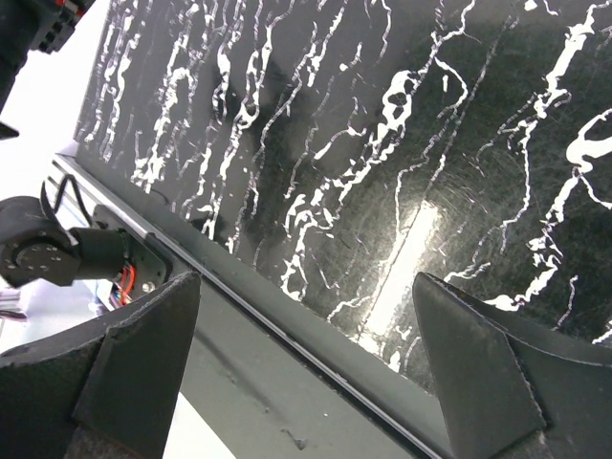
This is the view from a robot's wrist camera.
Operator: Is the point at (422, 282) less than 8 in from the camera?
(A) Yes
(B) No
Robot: A
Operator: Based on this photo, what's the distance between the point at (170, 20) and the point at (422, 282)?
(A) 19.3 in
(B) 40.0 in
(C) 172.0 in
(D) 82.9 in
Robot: A
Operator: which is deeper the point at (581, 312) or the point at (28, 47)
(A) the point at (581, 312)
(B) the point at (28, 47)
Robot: B
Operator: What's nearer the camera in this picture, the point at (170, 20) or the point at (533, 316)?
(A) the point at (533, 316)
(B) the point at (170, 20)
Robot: A
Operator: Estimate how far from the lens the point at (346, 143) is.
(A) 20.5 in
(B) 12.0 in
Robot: B
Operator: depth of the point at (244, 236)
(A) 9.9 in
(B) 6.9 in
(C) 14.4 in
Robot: C
